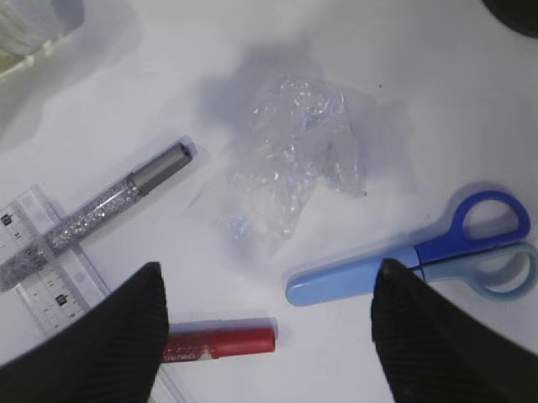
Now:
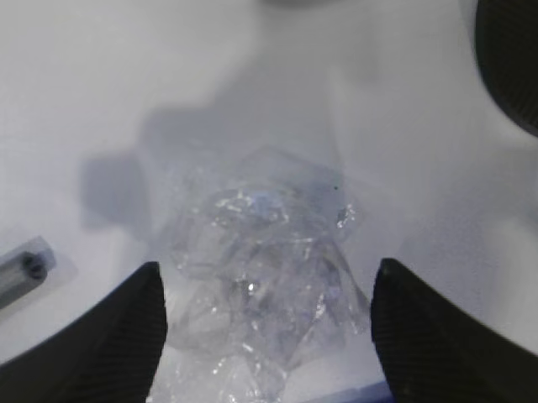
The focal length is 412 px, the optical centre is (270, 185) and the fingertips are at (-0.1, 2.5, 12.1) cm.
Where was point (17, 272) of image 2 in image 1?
[178, 152]
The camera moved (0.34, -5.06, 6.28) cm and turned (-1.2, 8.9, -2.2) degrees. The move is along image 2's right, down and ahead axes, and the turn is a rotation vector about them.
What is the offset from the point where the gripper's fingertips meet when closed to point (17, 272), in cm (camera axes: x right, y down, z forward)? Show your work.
In image 1: (178, 152)
Lens distortion: small
With the camera's turn undone = (178, 152) rotated by (1.2, -8.9, 2.2) degrees = (109, 137)
Parallax in y = 137 − 272 = -135 px
Pixels from centre = 137 − 185 = -48 px
Depth = (focal length × move down − pixels from centre × move ahead) / parallax = (412 × (-5.06) − (-48) × 6.28) / (-135) = (-2084.72 − (-301.44)) / (-135) = -1783.28 / (-135) = 13.2 cm
Right of the camera = (x − centre x) × depth / focal length = (17 − 270) × 13.2 / 412 = -8.1 cm
Down from the camera = (y − centre y) × depth / focal length = (272 − 185) × 13.2 / 412 = 2.8 cm
Offset = (right, down, depth) − fingertips = (-8.1, 2.8, 13.2) − (-0.1, 2.5, 12.1) = (-8.0, 0.3, 1.1) cm
Between the fingers? no
